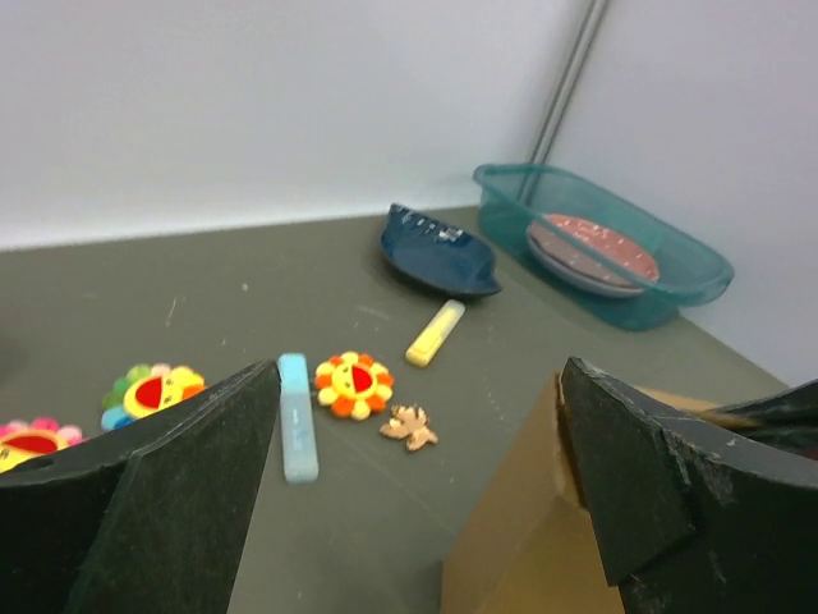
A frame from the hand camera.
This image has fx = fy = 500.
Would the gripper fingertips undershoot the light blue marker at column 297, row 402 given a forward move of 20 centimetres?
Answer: no
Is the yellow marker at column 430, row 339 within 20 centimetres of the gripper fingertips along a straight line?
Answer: no
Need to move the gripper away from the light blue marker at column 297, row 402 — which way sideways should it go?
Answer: right
